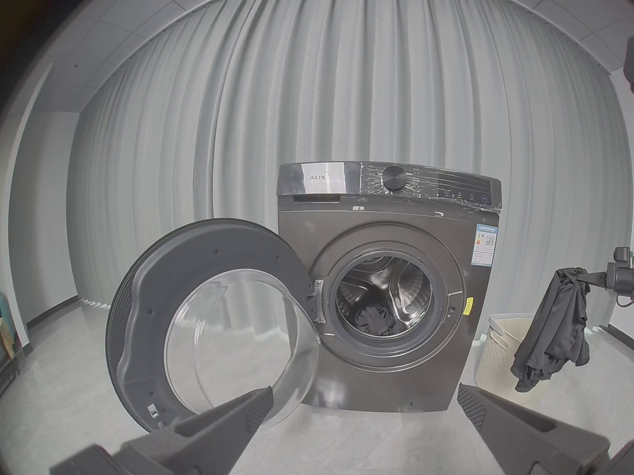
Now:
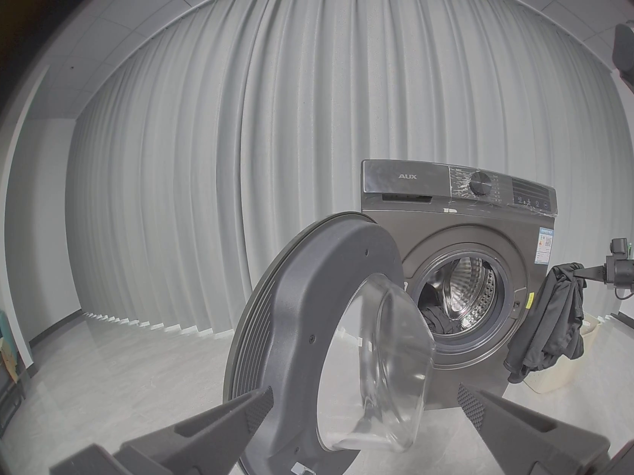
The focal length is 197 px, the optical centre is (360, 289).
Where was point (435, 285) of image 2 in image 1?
[383, 286]
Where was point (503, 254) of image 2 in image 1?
[430, 253]
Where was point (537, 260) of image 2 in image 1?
[475, 261]
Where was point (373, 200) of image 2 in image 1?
[286, 202]
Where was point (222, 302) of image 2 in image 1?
hidden
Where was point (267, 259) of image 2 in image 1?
hidden
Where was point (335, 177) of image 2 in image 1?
hidden
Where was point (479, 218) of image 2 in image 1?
[395, 215]
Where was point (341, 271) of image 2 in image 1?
[179, 267]
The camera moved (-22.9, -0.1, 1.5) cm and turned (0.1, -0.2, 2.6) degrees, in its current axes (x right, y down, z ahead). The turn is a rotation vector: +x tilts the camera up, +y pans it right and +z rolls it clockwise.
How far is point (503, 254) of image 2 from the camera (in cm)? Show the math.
Match in image 1: (430, 253)
Lens distortion: too large to triangulate
Depth by eye ≈ 48.3 cm
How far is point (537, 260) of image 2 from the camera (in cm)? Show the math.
Match in image 1: (475, 261)
Lens distortion: too large to triangulate
Depth by eye ≈ 47.1 cm
